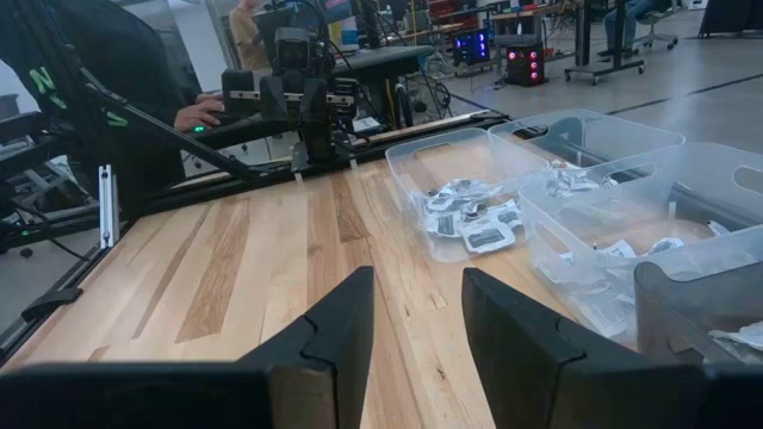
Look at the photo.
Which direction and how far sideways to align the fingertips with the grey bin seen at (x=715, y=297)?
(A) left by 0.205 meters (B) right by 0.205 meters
B
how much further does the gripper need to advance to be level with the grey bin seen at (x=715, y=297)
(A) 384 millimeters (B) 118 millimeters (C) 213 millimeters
B
